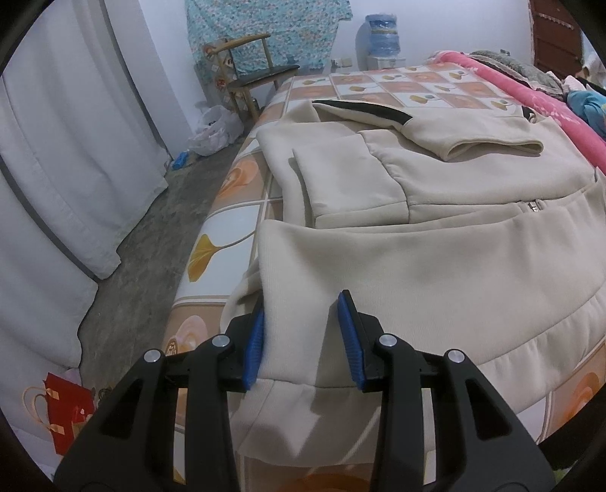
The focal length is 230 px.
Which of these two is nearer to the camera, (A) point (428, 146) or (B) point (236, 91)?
(A) point (428, 146)

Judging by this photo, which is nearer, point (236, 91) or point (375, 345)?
point (375, 345)

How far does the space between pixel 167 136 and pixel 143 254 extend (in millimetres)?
1071

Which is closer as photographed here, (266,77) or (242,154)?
(242,154)

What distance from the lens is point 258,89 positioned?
163.5cm

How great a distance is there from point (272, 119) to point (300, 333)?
342mm

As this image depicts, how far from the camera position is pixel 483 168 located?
0.162 m

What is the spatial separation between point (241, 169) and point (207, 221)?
0.264 ft

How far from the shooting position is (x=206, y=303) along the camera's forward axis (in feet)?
0.499

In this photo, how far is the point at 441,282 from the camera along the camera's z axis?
0.118 meters

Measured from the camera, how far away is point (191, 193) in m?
1.215

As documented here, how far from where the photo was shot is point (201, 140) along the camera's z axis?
141.5 cm

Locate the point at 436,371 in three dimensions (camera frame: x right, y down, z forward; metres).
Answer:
(0.047, 0.046, 0.062)

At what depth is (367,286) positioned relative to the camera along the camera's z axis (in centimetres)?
12.6

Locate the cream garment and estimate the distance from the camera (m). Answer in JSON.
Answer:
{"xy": [436, 265], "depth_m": 0.122}

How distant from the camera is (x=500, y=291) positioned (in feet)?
0.338

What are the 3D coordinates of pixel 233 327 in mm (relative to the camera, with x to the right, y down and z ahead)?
(-29, 36, 88)
